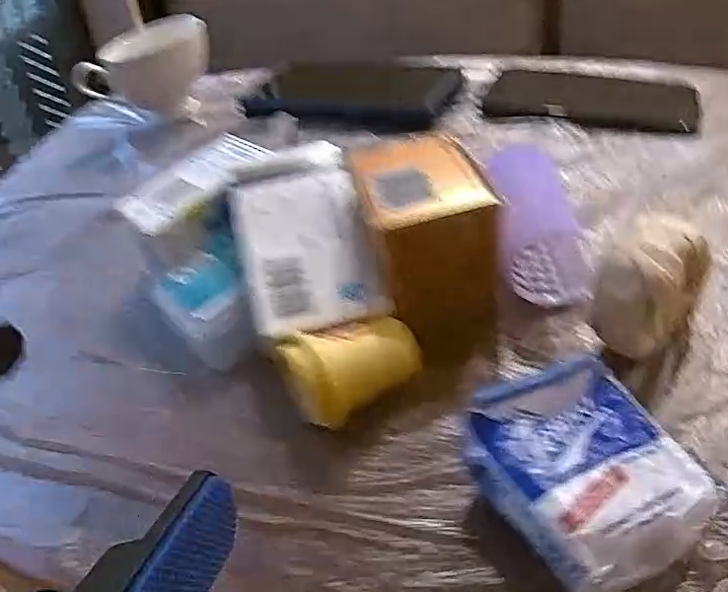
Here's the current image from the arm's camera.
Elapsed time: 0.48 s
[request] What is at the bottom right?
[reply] A blue and white packet
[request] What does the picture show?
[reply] A blurry view of a plastic-covered table with boxes, a white cup, a yellow container, a purple object and a blue and white packet on it.
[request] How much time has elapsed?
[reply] The elapsed time is 0.48 s.
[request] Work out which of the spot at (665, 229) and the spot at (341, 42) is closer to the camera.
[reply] spot at (665, 229)
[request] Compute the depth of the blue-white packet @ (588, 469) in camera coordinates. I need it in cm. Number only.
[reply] 16.4
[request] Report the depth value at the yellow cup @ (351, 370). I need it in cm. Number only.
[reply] 21.3
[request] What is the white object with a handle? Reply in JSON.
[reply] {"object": "cup"}
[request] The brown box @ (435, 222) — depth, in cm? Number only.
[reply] 21.9
